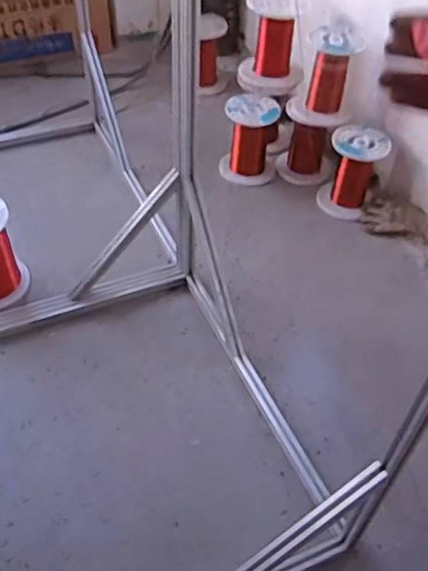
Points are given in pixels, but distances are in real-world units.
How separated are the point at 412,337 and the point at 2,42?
6.027 feet

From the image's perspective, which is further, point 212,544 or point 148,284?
point 148,284

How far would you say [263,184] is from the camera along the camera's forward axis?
192.2cm

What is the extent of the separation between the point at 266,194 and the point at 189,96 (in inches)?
26.32

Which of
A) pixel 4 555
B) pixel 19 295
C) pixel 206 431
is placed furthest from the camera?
pixel 19 295

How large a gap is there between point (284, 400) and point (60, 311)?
0.631m

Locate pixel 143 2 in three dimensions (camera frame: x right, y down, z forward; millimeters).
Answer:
(-270, -1075, 2345)

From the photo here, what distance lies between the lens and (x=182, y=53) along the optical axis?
1236 millimetres

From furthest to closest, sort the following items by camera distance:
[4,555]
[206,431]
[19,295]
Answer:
1. [19,295]
2. [206,431]
3. [4,555]

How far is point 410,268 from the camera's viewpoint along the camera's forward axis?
1707mm

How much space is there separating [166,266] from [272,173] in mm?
521

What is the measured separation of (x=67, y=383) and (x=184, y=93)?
0.714m

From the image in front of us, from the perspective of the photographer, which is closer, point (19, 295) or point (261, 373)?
point (261, 373)

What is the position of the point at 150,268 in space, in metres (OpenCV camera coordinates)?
(-0.178, -0.048, 1.675)

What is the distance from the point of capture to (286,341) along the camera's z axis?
1.527 metres

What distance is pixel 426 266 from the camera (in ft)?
5.651

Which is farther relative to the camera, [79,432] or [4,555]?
[79,432]

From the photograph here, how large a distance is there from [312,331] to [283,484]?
0.490 meters

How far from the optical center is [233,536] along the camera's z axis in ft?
3.880

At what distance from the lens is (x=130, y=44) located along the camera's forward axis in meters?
2.468

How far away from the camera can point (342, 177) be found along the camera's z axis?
1.781 metres

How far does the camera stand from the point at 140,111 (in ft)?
7.619

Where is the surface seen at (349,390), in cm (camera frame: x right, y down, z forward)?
(33.5, 25.9, 145.6)
